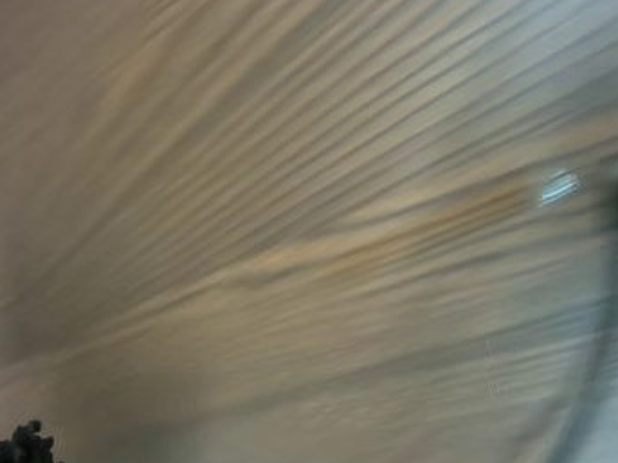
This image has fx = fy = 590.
the point at 195,123 depth value:
31 centimetres
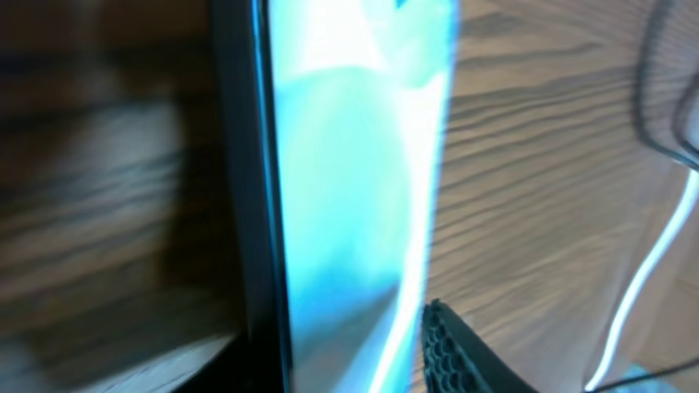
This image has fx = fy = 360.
the point at 626,105 depth value:
21 centimetres
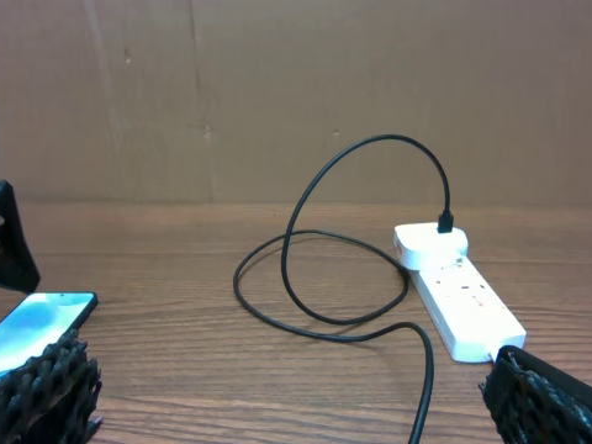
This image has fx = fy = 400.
the point at 74,59 depth value:
56 centimetres
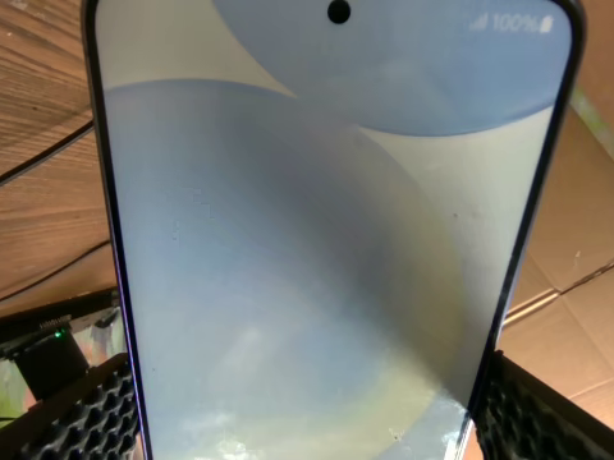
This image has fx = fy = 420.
the point at 420,51 depth value:
7 centimetres
